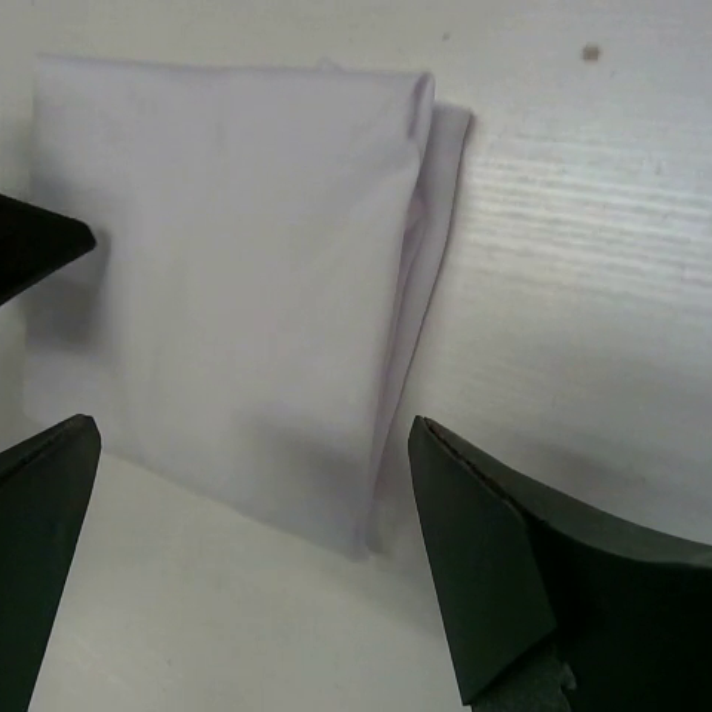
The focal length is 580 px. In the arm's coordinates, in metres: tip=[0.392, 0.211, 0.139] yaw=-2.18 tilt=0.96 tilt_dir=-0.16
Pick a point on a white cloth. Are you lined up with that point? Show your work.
White cloth: at (233, 334)
Going straight down, the gripper lands at: (410, 389)
Gap right in the image ≈ -0.084 m
Gap up in the image ≈ 0.023 m
Image right, in the arm's axes = (cos(yaw), sin(yaw)) = (cos(-2.18), sin(-2.18)) = (-0.572, -0.820)
Image up, in the arm's axes = (-sin(yaw), cos(yaw)) = (0.820, -0.572)
Move = gap right · image right + gap up · image up = -0.084 · (-0.572, -0.820) + 0.023 · (0.820, -0.572) = (0.067, 0.056) m
Target = tip + move = (0.392, 0.211) + (0.067, 0.056) = (0.459, 0.267) m
Distance to move = √(0.067² + 0.056²) = 0.087 m
Lined up (within 0.02 m)? 0.087 ≥ 0.02, so no
